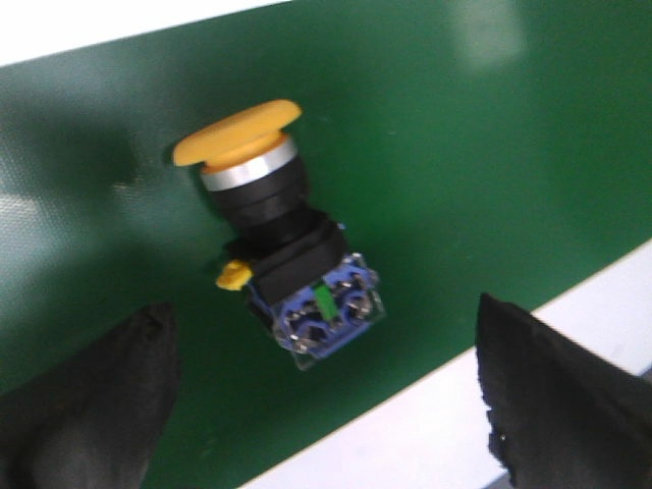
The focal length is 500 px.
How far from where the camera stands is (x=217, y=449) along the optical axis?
0.17 metres

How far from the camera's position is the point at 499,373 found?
0.346ft

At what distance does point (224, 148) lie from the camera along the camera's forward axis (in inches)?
5.69

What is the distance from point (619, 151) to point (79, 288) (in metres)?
0.21

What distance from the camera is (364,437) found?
26.1 cm

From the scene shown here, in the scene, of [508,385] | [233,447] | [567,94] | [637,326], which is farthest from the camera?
[637,326]

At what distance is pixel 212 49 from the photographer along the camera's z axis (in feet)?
0.52

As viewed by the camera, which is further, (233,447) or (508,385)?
(233,447)

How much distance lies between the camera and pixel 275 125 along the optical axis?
14.9 centimetres

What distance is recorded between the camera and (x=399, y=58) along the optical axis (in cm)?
16.4

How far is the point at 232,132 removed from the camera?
5.71 inches

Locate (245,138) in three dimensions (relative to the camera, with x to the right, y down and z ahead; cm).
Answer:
(-2.4, -2.4, 14.5)

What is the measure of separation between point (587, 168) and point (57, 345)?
20.3cm

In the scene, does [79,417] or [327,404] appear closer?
[79,417]

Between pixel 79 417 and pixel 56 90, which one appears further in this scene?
pixel 56 90

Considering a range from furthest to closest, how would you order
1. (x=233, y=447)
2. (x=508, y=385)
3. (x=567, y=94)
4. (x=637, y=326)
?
(x=637, y=326), (x=567, y=94), (x=233, y=447), (x=508, y=385)

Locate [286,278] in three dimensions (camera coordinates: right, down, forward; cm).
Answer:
(-1.2, 1.7, 15.1)

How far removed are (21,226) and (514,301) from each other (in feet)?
0.57

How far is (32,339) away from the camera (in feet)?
0.48

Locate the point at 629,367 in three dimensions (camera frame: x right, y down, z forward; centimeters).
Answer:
(20.4, 9.8, 34.0)

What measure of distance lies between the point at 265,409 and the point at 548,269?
123 mm

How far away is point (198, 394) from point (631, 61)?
0.21 meters

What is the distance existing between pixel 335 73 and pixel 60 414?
4.79 inches
